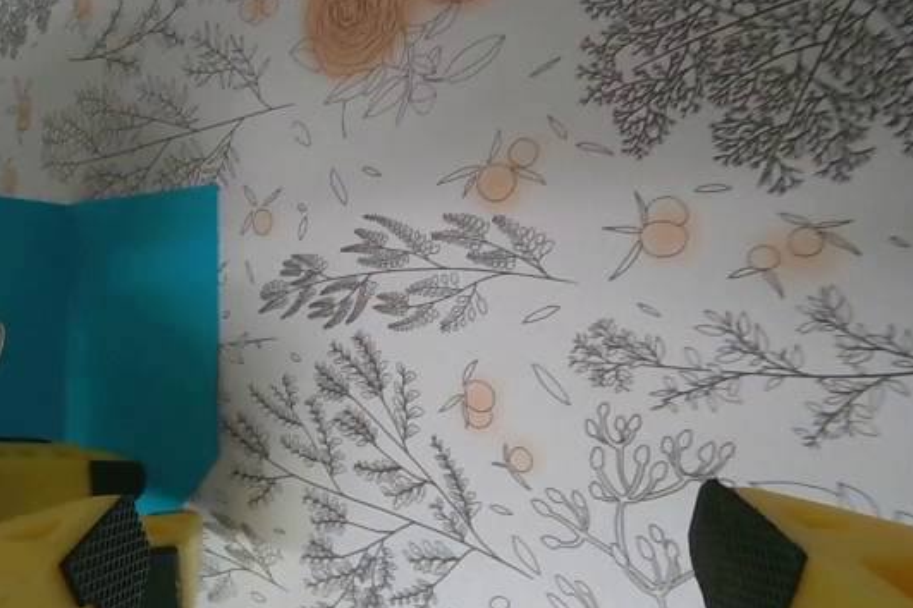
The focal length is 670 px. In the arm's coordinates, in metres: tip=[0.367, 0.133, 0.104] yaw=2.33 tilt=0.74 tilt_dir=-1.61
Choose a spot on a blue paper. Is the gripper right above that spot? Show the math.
Blue paper: pixel (102, 289)
Where the gripper would land: (613, 424)
Error right in the image ≈ -0.213 m
Error up in the image ≈ 0.041 m
Image right, in the arm's axes = (cos(yaw), sin(yaw)) = (cos(2.33), sin(2.33)) = (-0.688, 0.725)
Image up, in the arm's axes = (-sin(yaw), cos(yaw)) = (-0.725, -0.688)
Move = error right * image right + error up * image up = -0.213 * (-0.688, 0.725) + 0.041 * (-0.725, -0.688) = (0.117, -0.183) m
Goal = tip + move = (0.367, 0.133) + (0.117, -0.183) = (0.484, -0.050) m
Length of the move = sqrt(0.117^2 + (-0.183)^2) = 0.217 m
Lined up (within 0.02 m)? 0.217 >= 0.02, so no
